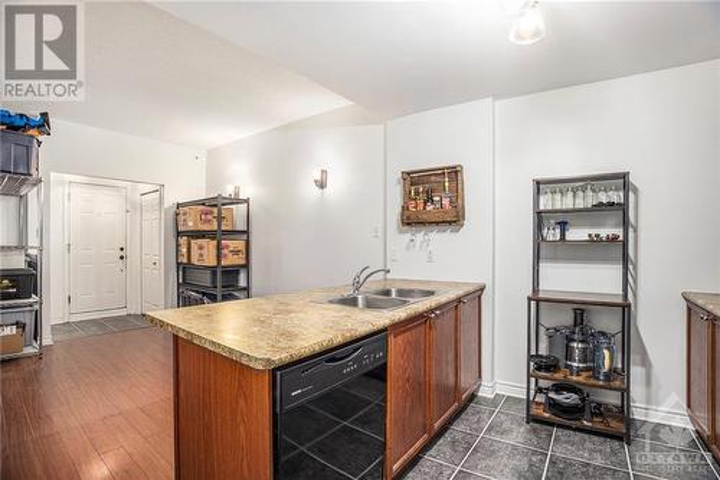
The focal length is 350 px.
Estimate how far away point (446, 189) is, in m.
3.004
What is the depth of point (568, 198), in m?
2.551
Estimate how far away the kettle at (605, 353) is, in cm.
232.8
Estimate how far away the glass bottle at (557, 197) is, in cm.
258.4
